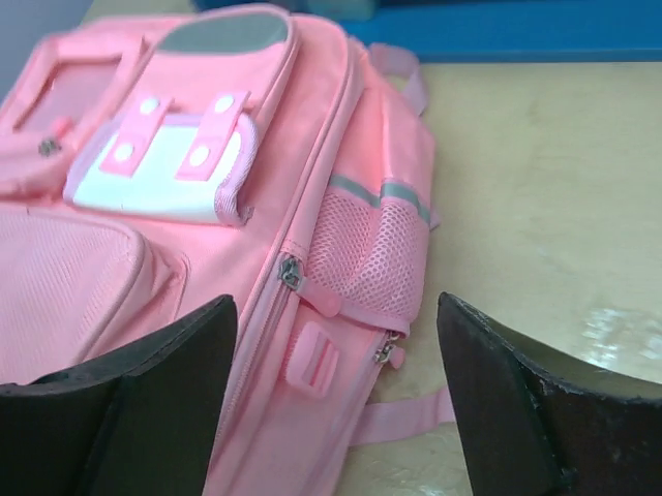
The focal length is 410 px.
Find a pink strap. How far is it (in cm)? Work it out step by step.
Pixel: (396, 421)
Edges: (396, 401), (405, 438)
Size in pixels = √((405 - 396)² + (438 - 401)²) = 38 px
True size ≈ 2.4 cm
Distance from the camera = focal length × true size / size in pixels = 410 × 2.4 / 38 = 25.9 cm
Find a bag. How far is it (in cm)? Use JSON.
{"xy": [191, 159], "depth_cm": 20.2}
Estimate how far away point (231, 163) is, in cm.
19.2
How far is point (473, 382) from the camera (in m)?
0.108
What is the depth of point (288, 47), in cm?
22.9
